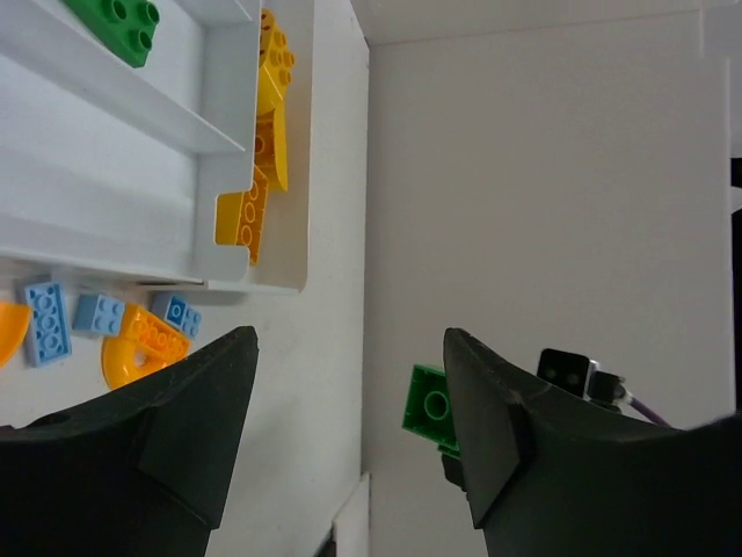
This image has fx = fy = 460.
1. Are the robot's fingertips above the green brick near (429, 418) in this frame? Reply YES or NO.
YES
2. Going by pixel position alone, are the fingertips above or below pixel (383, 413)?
Above
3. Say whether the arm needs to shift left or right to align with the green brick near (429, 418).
Right
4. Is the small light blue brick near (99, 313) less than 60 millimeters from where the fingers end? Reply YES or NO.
NO
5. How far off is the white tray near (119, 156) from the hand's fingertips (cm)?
14.9 centimeters
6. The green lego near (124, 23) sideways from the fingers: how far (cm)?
Left by 10.4 centimeters
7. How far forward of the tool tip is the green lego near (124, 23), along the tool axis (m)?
0.134 meters
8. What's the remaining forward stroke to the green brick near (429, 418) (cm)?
0.6 centimeters
